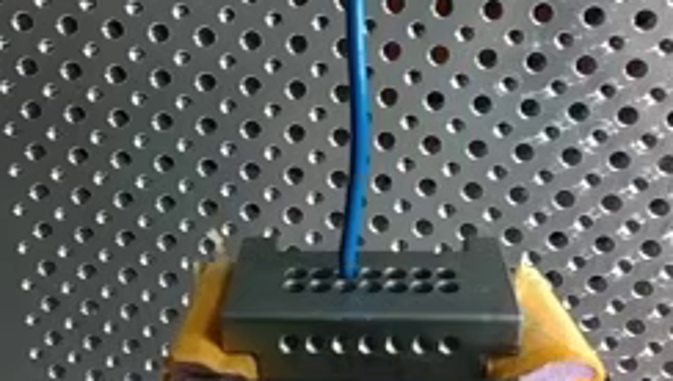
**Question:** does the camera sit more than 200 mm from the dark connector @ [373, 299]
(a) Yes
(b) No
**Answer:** b

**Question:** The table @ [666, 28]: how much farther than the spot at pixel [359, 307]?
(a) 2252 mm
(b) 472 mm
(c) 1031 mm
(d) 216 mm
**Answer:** d

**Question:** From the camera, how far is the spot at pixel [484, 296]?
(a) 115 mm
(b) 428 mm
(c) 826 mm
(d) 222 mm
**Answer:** a

